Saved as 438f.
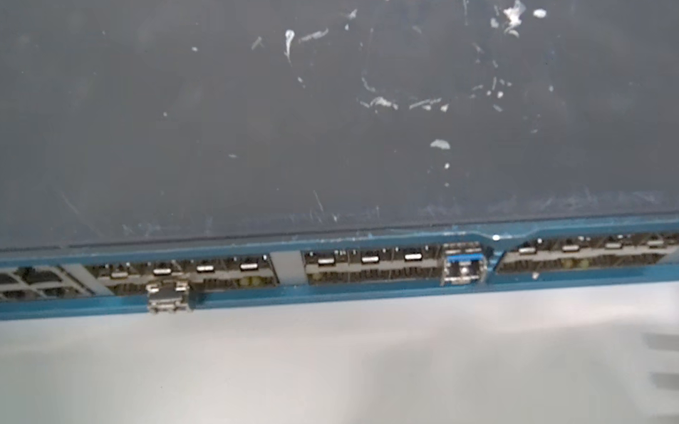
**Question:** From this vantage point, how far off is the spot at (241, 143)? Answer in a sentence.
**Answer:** The camera is 6.2 inches from the spot at (241, 143).

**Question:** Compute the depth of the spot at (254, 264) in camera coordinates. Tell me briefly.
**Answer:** Roughly 6.2 inches from the viewpoint.

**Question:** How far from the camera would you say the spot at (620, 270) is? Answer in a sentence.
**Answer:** It's roughly 6.8 inches from the lens.

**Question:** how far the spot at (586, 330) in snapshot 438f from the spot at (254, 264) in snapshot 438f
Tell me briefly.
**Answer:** Approximately 4.7 inches.

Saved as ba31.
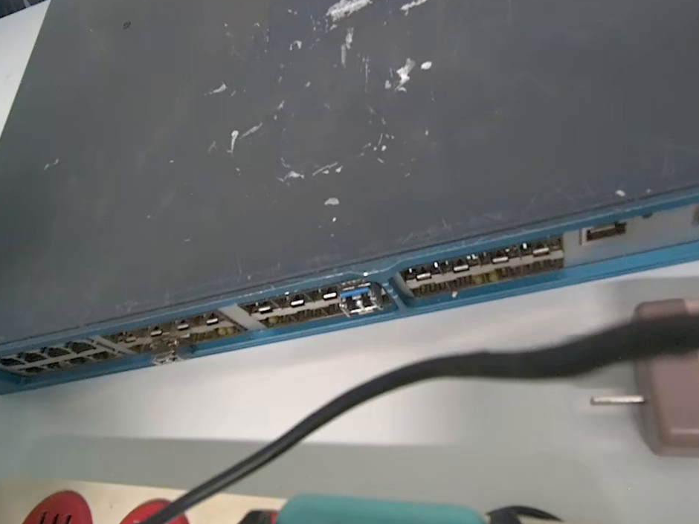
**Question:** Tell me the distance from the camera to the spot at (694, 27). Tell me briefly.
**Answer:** 6.5 inches or so.

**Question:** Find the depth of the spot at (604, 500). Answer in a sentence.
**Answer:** The camera is 6.2 inches from the spot at (604, 500).

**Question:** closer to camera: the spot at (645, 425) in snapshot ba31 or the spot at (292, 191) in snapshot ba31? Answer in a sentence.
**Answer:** Pretty sure it's the spot at (645, 425) in snapshot ba31.

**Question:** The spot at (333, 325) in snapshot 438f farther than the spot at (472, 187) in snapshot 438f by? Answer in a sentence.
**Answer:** It's 1.0 inches deeper.

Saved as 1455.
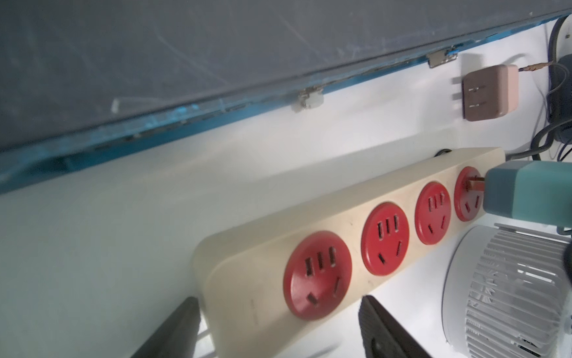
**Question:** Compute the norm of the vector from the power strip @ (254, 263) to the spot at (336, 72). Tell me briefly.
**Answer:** Just about 2.9 inches.

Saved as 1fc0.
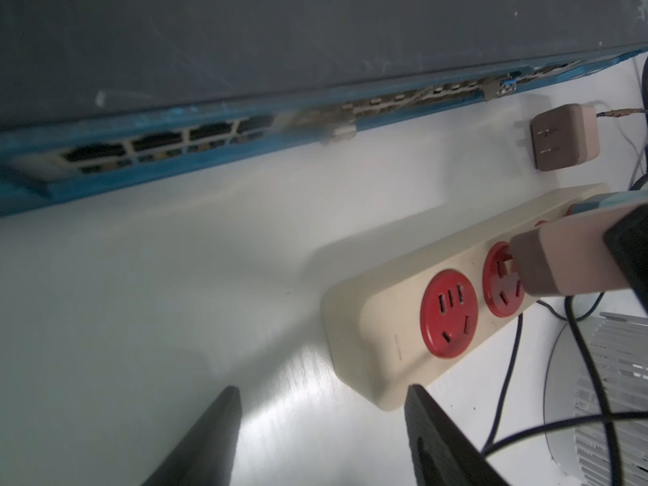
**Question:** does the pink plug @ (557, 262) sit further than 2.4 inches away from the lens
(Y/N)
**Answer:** Y

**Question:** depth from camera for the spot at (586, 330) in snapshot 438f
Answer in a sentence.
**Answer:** I'd estimate 6.6 inches.

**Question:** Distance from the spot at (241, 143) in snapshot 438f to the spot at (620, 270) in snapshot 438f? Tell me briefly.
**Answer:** roughly 5.5 inches

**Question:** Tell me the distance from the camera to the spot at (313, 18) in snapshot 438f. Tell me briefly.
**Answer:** Estimated at 7.2 inches.

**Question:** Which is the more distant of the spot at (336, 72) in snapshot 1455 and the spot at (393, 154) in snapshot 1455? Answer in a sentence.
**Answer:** The more distant is the spot at (393, 154) in snapshot 1455.

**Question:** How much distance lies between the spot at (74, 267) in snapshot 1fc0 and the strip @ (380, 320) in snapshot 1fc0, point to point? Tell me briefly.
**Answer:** ~4.1 inches

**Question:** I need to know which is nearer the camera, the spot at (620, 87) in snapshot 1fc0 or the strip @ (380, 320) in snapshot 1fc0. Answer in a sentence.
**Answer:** That's the strip @ (380, 320) in snapshot 1fc0.

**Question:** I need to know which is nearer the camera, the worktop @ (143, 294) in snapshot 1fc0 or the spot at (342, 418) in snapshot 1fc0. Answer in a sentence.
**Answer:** The worktop @ (143, 294) in snapshot 1fc0 is closer to the camera.

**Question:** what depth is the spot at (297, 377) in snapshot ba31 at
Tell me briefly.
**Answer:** Close to 8.6 inches.

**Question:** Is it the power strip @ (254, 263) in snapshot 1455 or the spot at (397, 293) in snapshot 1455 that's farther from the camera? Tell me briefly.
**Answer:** Probably the spot at (397, 293) in snapshot 1455.

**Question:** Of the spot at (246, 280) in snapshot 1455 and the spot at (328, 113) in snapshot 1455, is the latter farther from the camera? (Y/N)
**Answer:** Y

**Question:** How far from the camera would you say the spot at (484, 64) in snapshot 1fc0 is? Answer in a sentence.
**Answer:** The camera is 4.5 inches from the spot at (484, 64) in snapshot 1fc0.

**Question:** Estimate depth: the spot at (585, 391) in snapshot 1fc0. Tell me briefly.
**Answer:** 7.9 inches, roughly.

